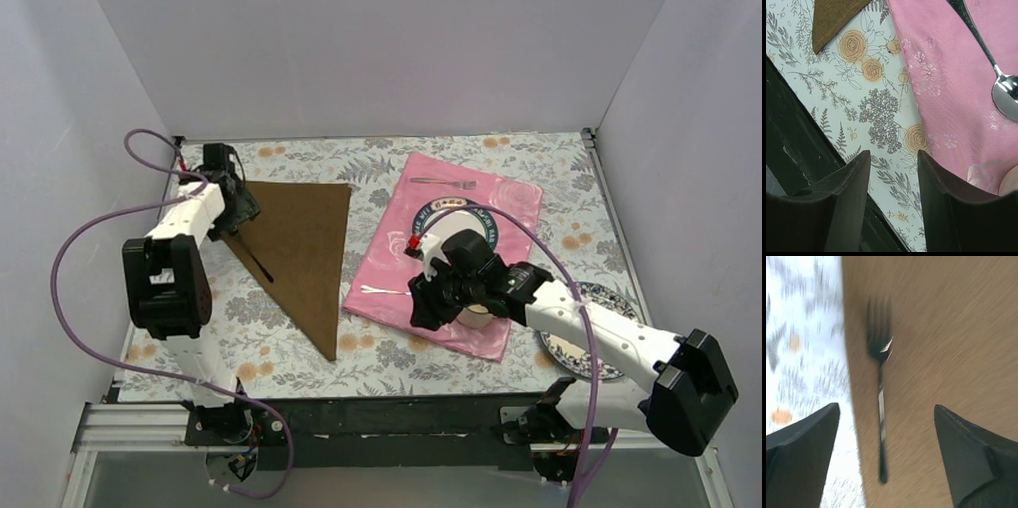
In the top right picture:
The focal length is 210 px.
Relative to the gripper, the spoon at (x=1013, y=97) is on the right.
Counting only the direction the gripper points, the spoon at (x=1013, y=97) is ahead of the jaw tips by 0.071 metres.
